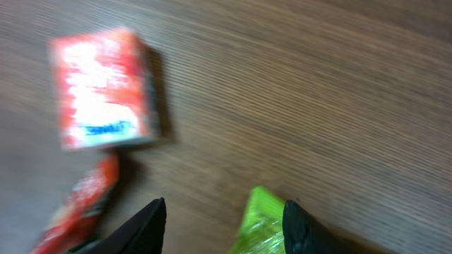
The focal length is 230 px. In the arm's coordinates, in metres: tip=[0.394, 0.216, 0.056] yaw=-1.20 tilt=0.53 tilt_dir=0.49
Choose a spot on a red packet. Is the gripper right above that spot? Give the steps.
Red packet: at (101, 74)
Spot straight below the gripper: (230, 185)
Offset right in the image ≈ -0.078 m
Offset up in the image ≈ 0.069 m
Image right, in the arm's axes = (cos(yaw), sin(yaw)) = (cos(-1.20), sin(-1.20)) = (0.362, -0.932)
Image up, in the arm's axes = (-sin(yaw), cos(yaw)) = (0.932, 0.362)
Move = offset right × image right + offset up × image up = -0.078 × (0.362, -0.932) + 0.069 × (0.932, 0.362) = (0.036, 0.098) m
Goal = tip + move = (0.394, 0.216) + (0.036, 0.098) = (0.430, 0.314) m
Length of the move = √(0.036² + 0.098²) = 0.104 m
Lined up (within 0.02 m)? 0.104 ≥ 0.02, so no
